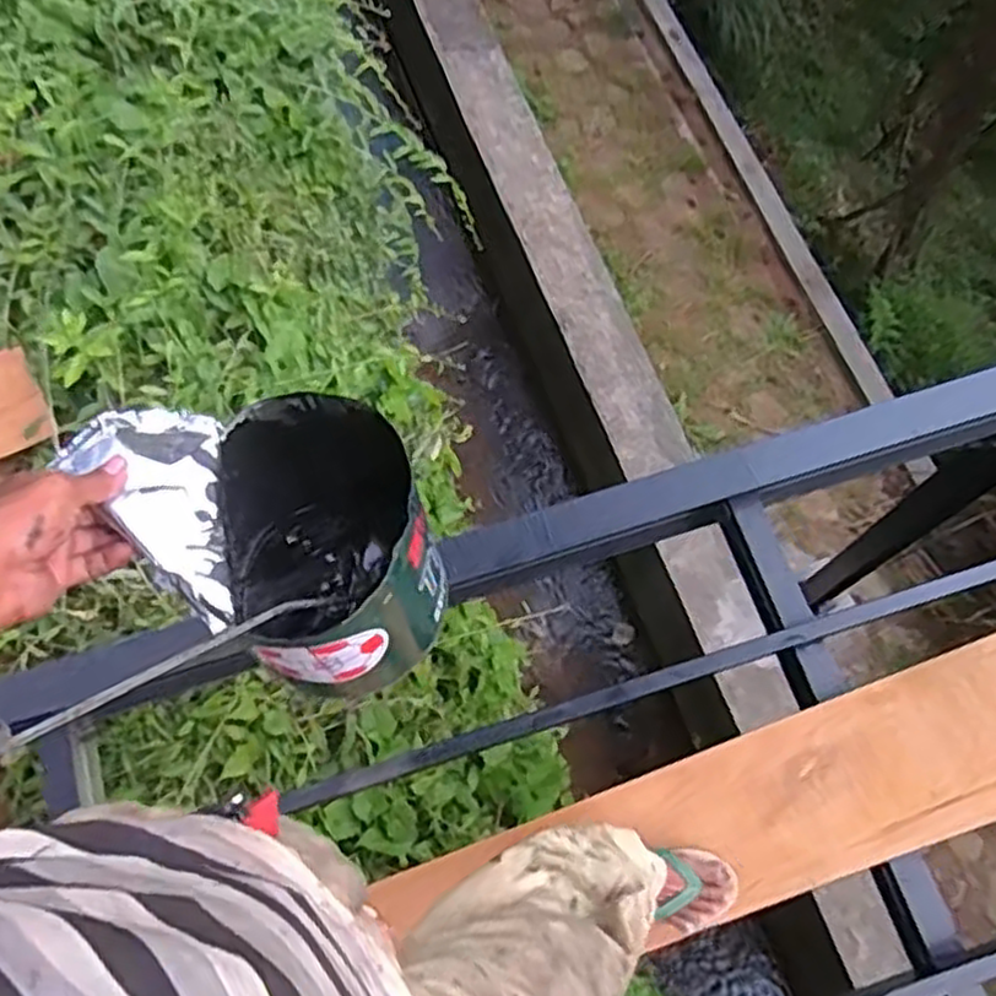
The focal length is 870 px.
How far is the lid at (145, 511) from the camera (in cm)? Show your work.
Edge pixels: (66, 442), (233, 622)
Real size: about 17.3 cm
Size in pixels = sqrt((233 - 66)^2 + (622 - 442)^2) = 246 px
Distance from the camera = focal length * real size / size in pixels = 870 * 17.3 / 246 = 61.2 cm
